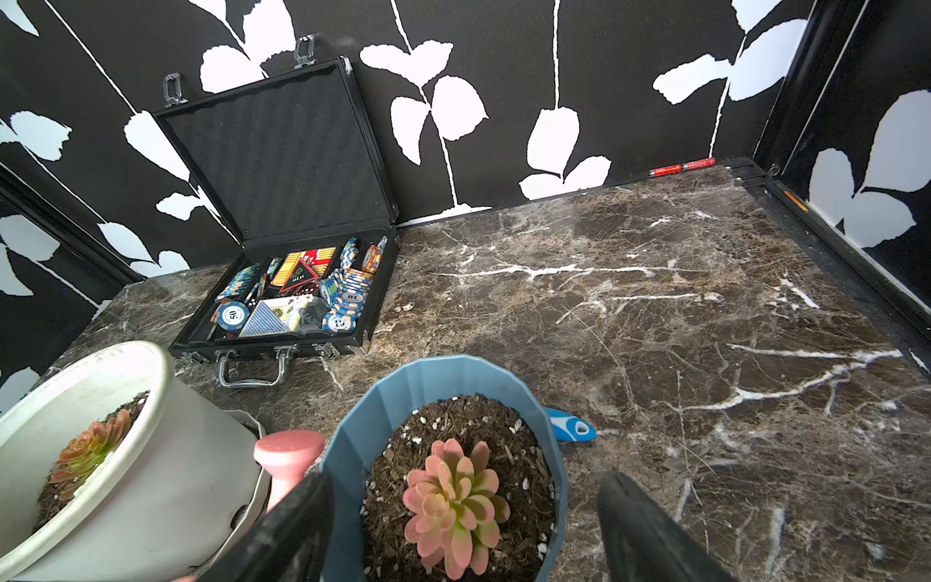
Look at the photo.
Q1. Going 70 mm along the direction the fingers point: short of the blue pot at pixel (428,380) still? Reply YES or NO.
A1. YES

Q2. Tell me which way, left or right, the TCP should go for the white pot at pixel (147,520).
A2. Left

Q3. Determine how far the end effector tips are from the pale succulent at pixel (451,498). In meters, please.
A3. Approx. 0.100 m

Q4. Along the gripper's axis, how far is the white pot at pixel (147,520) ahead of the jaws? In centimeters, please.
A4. Approx. 7.9 cm

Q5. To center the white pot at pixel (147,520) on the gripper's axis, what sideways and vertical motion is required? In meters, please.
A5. 0.227 m left; 0.149 m down

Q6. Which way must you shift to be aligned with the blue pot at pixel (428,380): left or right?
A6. Left

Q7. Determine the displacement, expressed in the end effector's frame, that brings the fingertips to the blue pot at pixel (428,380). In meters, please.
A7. 0.024 m left; 0.062 m down; 0.118 m forward

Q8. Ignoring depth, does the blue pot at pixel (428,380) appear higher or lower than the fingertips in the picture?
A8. Higher

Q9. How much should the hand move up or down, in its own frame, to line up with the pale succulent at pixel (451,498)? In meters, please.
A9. 0.084 m down

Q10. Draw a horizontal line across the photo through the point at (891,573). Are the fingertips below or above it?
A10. Above

